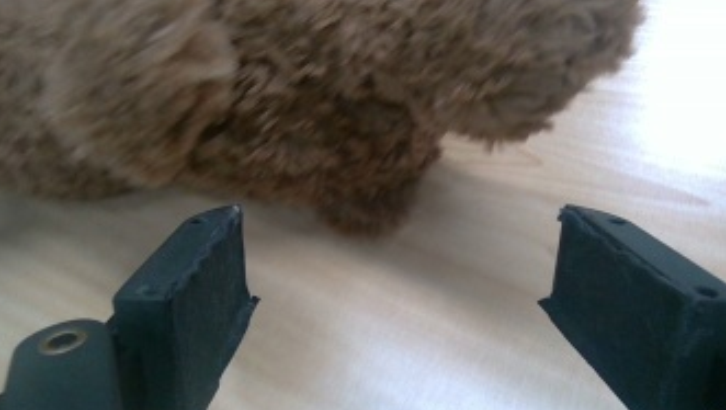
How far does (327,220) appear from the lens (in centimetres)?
23.3

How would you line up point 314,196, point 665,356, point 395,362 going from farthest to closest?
1. point 314,196
2. point 395,362
3. point 665,356

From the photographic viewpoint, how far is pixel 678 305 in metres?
0.070

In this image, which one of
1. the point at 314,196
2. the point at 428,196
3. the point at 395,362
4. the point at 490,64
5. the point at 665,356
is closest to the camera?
the point at 665,356

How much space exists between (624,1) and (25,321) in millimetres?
270

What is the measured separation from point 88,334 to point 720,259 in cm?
22.5

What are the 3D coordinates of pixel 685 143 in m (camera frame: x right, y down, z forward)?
(0.161, -0.031, 0.239)

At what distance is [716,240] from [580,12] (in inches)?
4.95

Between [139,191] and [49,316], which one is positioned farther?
[139,191]

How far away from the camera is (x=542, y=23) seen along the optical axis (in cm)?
14.3

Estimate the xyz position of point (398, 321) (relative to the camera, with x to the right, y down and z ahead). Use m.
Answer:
(0.014, 0.047, 0.194)

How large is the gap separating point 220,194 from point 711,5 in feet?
1.113

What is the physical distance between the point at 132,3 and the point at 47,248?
15.8cm

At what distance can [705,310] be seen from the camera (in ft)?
0.221

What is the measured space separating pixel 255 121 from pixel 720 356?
15.3cm

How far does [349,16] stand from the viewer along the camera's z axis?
162mm

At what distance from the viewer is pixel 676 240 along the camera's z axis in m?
0.203

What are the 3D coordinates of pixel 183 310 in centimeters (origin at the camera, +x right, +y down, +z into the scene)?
(-2.7, 1.6, 7.0)

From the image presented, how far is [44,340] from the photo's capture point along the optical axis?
6.4 cm

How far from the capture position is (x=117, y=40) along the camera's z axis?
0.151m

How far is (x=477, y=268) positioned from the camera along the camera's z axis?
20.6cm

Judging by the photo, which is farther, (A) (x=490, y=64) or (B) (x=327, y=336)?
(B) (x=327, y=336)

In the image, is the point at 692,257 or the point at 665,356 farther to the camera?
the point at 692,257
